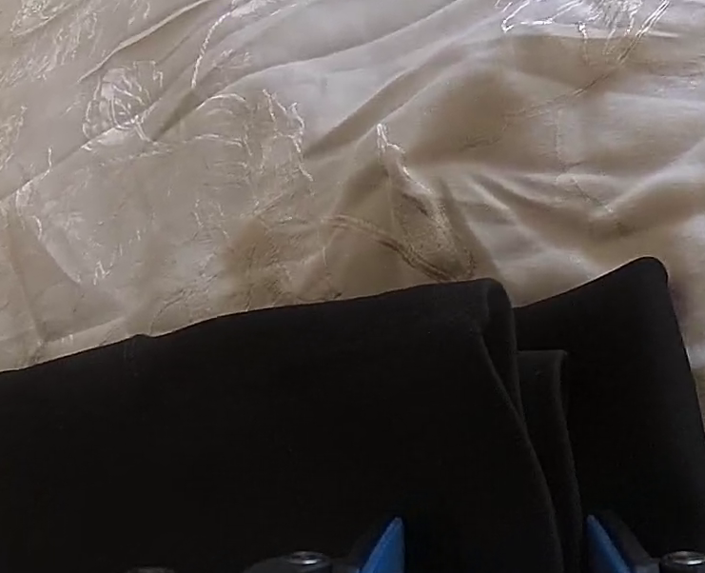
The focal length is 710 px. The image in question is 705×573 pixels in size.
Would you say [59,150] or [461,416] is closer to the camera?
[461,416]

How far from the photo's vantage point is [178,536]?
6.61 inches

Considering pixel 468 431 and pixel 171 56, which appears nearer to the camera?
pixel 468 431

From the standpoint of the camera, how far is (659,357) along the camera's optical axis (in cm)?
14.4

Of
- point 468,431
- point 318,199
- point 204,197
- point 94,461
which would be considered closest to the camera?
point 468,431

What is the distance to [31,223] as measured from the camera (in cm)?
31.7

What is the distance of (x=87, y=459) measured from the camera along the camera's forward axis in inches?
7.37

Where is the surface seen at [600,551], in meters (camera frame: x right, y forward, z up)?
(0.041, 0.107, -0.044)

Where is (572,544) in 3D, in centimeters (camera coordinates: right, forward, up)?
(4.1, 12.3, -4.9)

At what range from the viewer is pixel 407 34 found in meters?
0.238

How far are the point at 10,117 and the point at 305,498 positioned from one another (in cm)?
36.0

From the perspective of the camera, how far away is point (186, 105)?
0.937 ft

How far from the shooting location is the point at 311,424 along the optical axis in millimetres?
153

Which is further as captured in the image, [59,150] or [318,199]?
[59,150]

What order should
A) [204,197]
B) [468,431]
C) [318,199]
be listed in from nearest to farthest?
[468,431]
[318,199]
[204,197]

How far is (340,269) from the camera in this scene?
210 millimetres

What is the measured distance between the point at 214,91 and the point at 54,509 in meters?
0.170

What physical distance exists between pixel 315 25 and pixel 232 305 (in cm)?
11.6

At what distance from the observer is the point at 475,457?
13.2cm

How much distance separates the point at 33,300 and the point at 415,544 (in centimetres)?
23.2

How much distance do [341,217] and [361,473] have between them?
0.090 metres

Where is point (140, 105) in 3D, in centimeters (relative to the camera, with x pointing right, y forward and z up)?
(-9.9, 30.8, 8.3)

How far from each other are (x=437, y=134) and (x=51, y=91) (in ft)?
0.921
